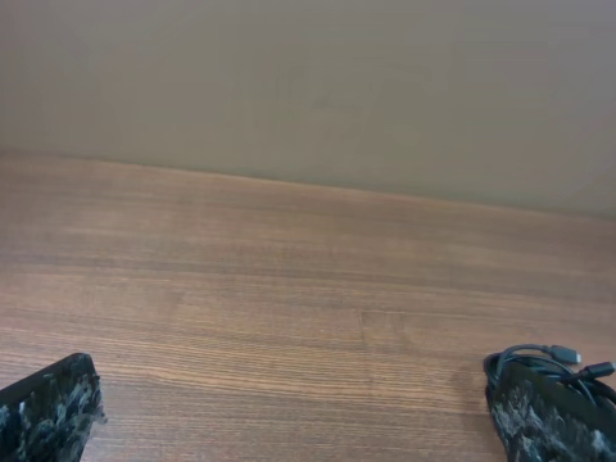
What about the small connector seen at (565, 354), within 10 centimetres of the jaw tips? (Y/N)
N
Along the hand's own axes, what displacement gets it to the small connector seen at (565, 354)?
right 22.7 centimetres, down 18.0 centimetres and forward 20.4 centimetres
